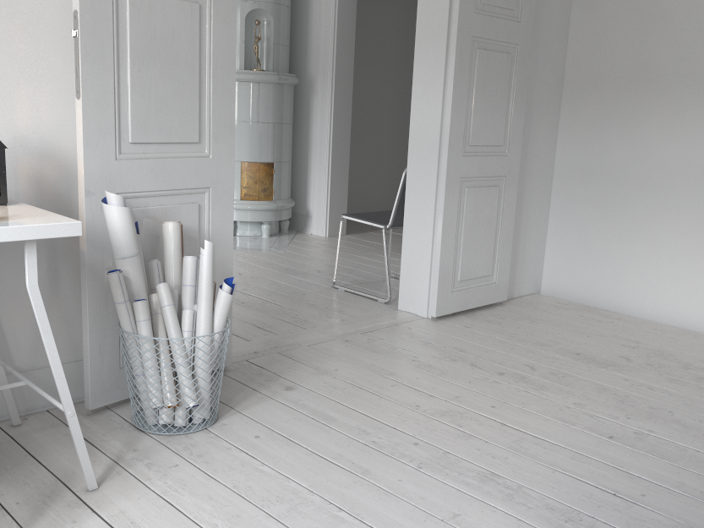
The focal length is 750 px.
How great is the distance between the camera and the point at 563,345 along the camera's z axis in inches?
146

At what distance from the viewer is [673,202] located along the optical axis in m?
4.16

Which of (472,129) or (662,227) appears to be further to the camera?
(662,227)

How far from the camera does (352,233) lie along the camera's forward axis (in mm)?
6732

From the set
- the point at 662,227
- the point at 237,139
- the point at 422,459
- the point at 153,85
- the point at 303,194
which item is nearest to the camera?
the point at 422,459

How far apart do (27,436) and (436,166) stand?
235 cm

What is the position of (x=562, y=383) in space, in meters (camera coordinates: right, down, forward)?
(0.90, 0.51, 3.18)

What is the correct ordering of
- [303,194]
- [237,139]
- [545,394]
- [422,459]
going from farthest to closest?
[303,194]
[237,139]
[545,394]
[422,459]

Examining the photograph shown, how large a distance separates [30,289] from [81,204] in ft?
2.07

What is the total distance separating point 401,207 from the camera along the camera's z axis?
4.33 metres

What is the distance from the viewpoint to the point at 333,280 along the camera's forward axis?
470cm

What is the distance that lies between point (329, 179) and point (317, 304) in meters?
2.34

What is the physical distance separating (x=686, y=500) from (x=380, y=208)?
19.8 feet

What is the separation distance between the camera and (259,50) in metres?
6.10

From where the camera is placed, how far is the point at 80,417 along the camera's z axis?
2.62 metres

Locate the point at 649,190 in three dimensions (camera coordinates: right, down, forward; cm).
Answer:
(171, -42, 426)

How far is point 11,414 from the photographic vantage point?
2.52 metres

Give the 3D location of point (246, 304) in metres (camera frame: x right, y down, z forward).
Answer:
(-0.59, 0.23, 4.19)

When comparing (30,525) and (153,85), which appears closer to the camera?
(30,525)

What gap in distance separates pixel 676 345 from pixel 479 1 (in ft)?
6.66

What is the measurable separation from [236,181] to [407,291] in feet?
8.13

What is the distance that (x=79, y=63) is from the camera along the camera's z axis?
2.39 meters

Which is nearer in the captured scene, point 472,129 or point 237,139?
point 472,129
